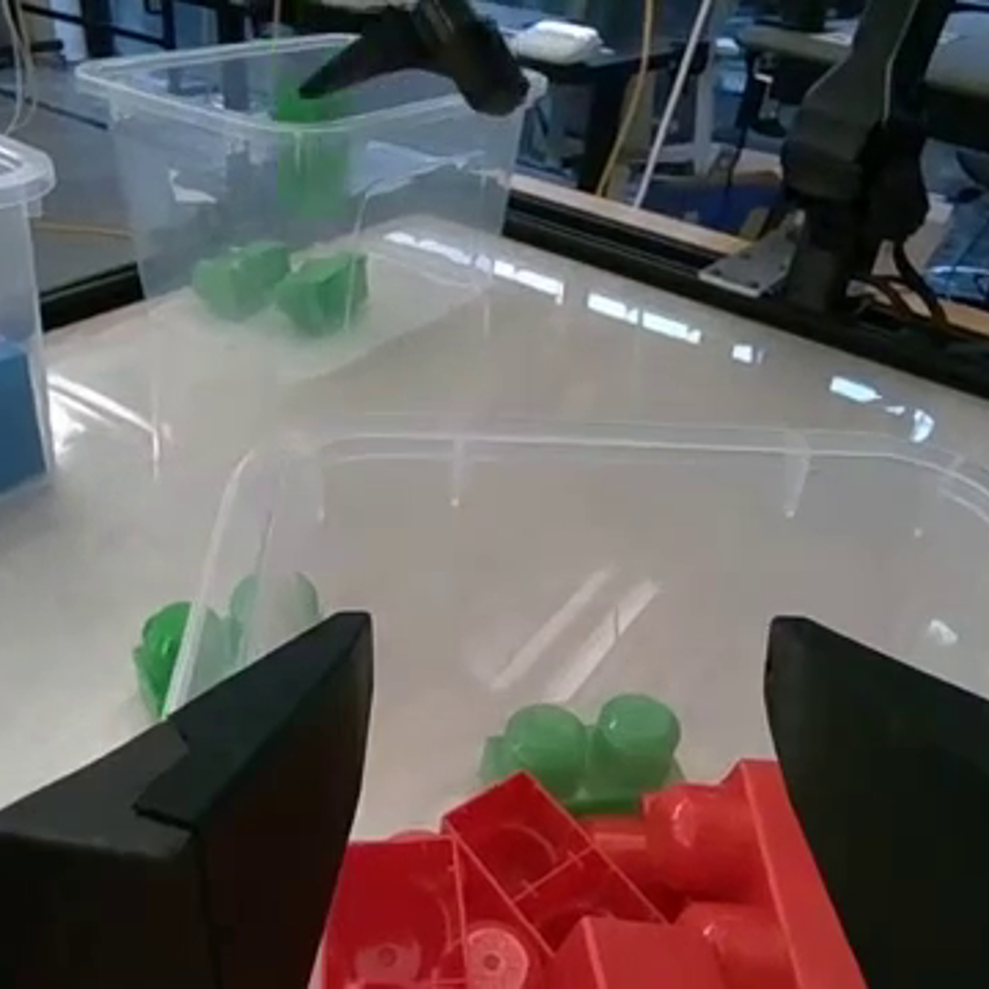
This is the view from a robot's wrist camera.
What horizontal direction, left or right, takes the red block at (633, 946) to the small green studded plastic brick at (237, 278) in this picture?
left

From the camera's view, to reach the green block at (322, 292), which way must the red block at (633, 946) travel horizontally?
left

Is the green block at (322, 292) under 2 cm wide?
no

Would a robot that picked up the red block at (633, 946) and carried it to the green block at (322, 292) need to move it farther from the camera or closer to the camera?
farther

